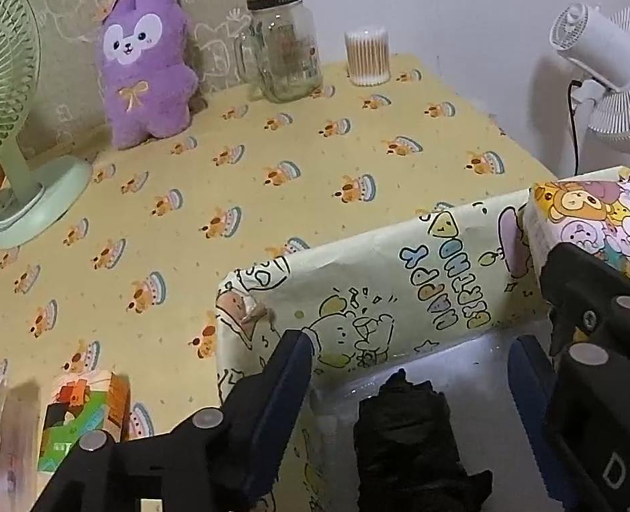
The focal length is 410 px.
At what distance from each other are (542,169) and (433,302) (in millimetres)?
226

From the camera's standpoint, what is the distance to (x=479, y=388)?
0.19 m

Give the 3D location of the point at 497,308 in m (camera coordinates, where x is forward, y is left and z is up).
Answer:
(0.184, -0.087, -0.026)

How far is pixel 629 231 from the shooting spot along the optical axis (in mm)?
111

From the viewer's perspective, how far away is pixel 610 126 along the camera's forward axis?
0.51m

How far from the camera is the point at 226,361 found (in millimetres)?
125

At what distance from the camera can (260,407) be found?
0.08 metres

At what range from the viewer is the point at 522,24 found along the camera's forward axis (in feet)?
1.89

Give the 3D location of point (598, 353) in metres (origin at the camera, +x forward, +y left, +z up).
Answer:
(0.058, -0.048, -0.018)

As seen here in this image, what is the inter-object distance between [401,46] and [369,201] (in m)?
0.40

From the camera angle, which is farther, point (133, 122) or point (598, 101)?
point (598, 101)

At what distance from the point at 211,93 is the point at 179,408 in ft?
1.60

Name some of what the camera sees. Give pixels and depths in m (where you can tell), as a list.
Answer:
- cartoon-printed box (374, 287): 0.161 m
- purple plush toy (143, 61): 0.441 m
- cotton-swab tub (369, 56): 0.474 m
- glass jar (281, 45)

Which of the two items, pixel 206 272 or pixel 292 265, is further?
pixel 206 272

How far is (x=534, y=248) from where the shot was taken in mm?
137

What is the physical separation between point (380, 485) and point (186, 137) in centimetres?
45.4

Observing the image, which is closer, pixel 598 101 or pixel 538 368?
pixel 538 368

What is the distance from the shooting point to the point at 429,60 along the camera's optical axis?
60.9 cm
